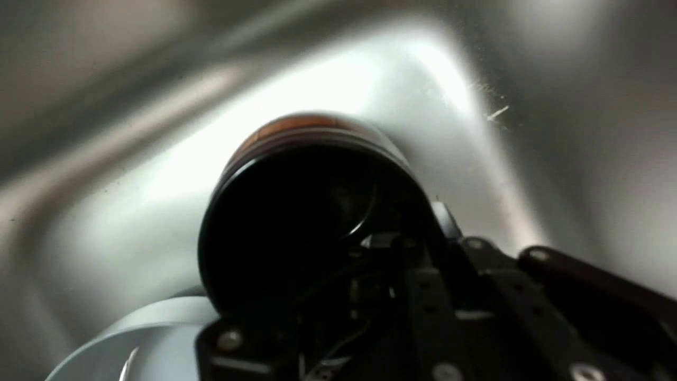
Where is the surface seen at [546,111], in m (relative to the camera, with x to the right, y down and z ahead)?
(0.139, -0.054, 0.264)

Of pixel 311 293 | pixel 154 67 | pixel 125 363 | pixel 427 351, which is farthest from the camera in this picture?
pixel 125 363

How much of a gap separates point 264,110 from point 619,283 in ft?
0.714

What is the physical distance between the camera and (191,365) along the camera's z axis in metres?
0.077

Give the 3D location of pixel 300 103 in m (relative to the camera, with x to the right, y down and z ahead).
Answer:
(-0.028, -0.060, 0.263)

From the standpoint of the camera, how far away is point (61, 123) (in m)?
0.261

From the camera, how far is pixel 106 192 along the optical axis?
27.3cm

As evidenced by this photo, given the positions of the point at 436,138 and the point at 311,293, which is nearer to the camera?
the point at 311,293

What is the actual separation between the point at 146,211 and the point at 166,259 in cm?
3.8

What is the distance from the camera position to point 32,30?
0.251 meters

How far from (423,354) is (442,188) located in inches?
8.46

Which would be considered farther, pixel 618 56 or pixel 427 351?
pixel 618 56

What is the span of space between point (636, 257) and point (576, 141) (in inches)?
3.96

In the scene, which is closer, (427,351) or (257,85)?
(427,351)

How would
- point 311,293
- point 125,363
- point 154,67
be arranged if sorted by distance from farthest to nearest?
point 125,363 > point 154,67 > point 311,293

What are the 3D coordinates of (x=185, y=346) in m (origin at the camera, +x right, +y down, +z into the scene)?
(-0.121, 0.121, 0.302)

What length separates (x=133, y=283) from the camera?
28.9 cm

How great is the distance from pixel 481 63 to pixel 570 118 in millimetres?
73

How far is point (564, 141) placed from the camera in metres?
0.268

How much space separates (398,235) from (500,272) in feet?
0.126

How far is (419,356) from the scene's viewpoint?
0.072 m

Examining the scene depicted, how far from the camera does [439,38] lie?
25.5 centimetres

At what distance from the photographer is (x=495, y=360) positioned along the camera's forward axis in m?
0.082
